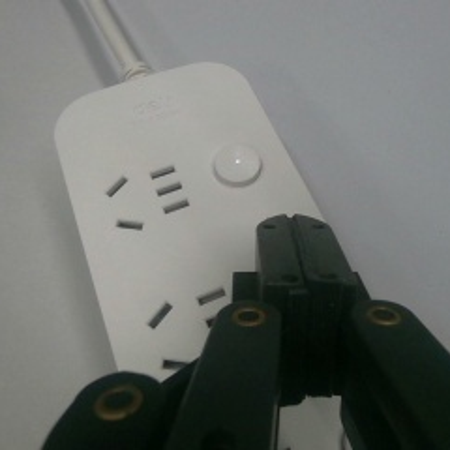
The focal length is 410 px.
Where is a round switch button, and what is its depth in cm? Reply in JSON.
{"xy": [237, 165], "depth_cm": 12.5}
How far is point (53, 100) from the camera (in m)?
0.174
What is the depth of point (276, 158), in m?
0.129
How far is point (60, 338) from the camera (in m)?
0.134
